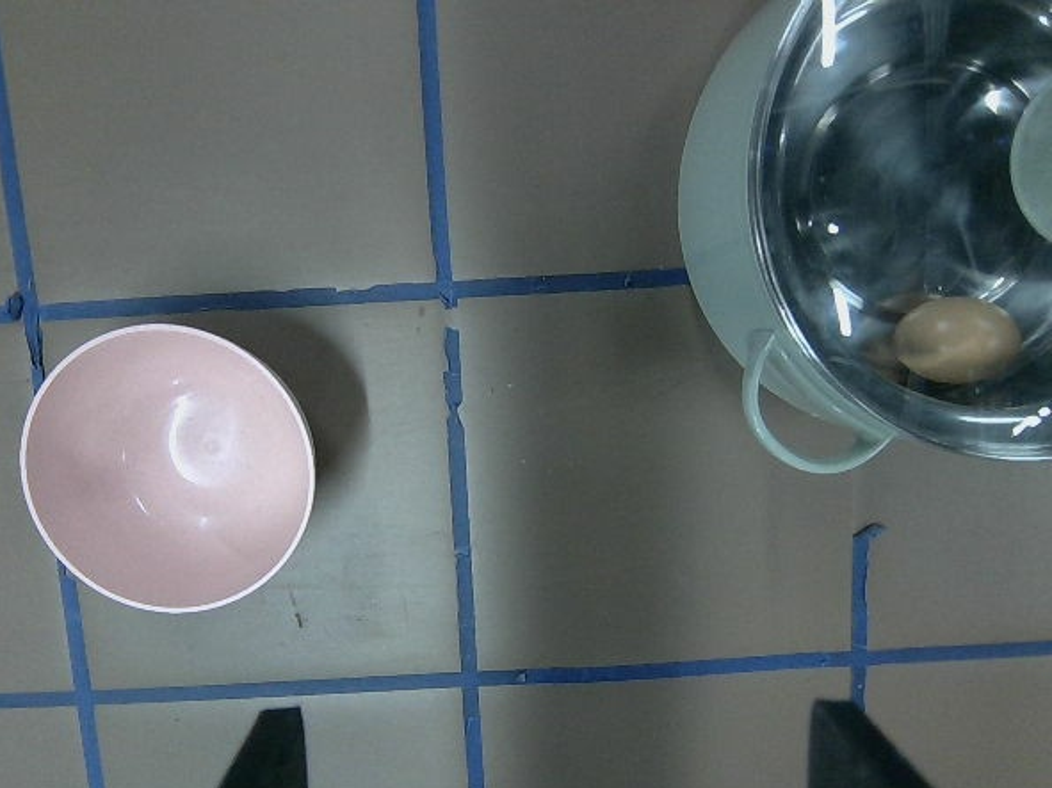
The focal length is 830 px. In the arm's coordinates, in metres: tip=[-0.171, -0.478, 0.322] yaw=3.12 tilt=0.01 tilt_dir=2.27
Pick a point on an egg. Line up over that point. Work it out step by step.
Egg: pixel (954, 338)
Going straight down, the gripper lands at: (508, 460)
Error right in the image ~ 0.194 m
Error up in the image ~ 0.068 m
Image right, in the arm's axes = (cos(yaw), sin(yaw)) = (cos(3.12), sin(3.12)) = (-1.000, 0.022)
Image up, in the arm's axes = (-sin(yaw), cos(yaw)) = (-0.022, -1.000)
Move = error right * image right + error up * image up = 0.194 * (-1.000, 0.022) + 0.068 * (-0.022, -1.000) = (-0.195, -0.064) m
Target = tip + move = (-0.171, -0.478) + (-0.195, -0.064) = (-0.366, -0.542) m
Distance to move = sqrt((-0.195)**2 + (-0.064)**2) = 0.205 m
Lined up to begin with (within 0.02 m)? 0.205 >= 0.02, so no
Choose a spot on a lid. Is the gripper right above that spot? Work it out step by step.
Lid: pixel (903, 137)
Going straight down, the gripper lands at: (508, 460)
Error right in the image ~ 0.200 m
Error up in the image ~ 0.168 m
Image right, in the arm's axes = (cos(yaw), sin(yaw)) = (cos(3.12), sin(3.12)) = (-1.000, 0.022)
Image up, in the arm's axes = (-sin(yaw), cos(yaw)) = (-0.022, -1.000)
Move = error right * image right + error up * image up = 0.200 * (-1.000, 0.022) + 0.168 * (-0.022, -1.000) = (-0.204, -0.164) m
Target = tip + move = (-0.171, -0.478) + (-0.204, -0.164) = (-0.375, -0.642) m
Distance to move = sqrt((-0.204)**2 + (-0.164)**2) = 0.262 m
Lined up (within 0.02 m)? 0.262 >= 0.02, so no
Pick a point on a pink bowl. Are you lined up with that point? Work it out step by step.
Pink bowl: pixel (168, 470)
Going straight down, the gripper lands at: (508, 460)
Error right in the image ~ -0.196 m
Error up in the image ~ 0.000 m
Image right, in the arm's axes = (cos(yaw), sin(yaw)) = (cos(3.12), sin(3.12)) = (-1.000, 0.022)
Image up, in the arm's axes = (-sin(yaw), cos(yaw)) = (-0.022, -1.000)
Move = error right * image right + error up * image up = -0.196 * (-1.000, 0.022) + 0.000 * (-0.022, -1.000) = (0.196, -0.004) m
Target = tip + move = (-0.171, -0.478) + (0.196, -0.004) = (0.025, -0.482) m
Distance to move = sqrt(0.196**2 + (-0.004)**2) = 0.196 m
Lined up (within 0.02 m)? 0.196 >= 0.02, so no
